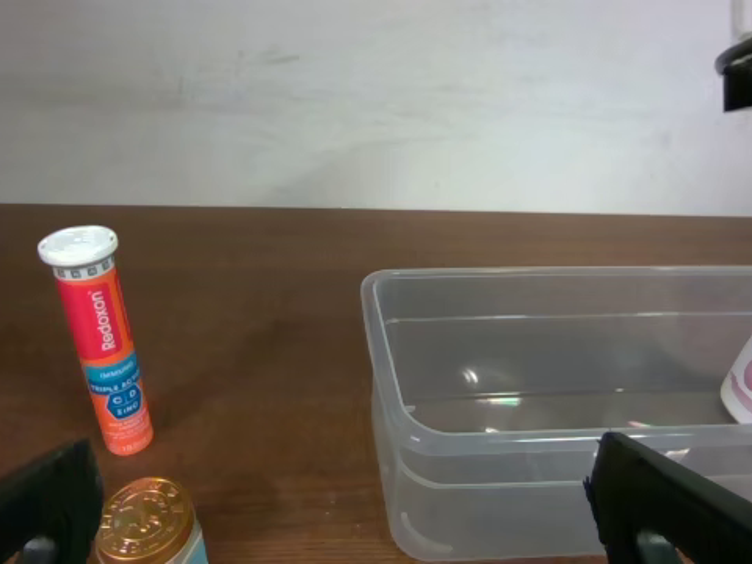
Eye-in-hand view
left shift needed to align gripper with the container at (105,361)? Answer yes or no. Yes
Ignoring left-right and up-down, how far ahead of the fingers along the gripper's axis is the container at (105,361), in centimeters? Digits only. 14.9
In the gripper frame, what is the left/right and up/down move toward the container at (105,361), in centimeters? 12.8 left and 8.1 down
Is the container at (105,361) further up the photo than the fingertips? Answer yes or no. Yes
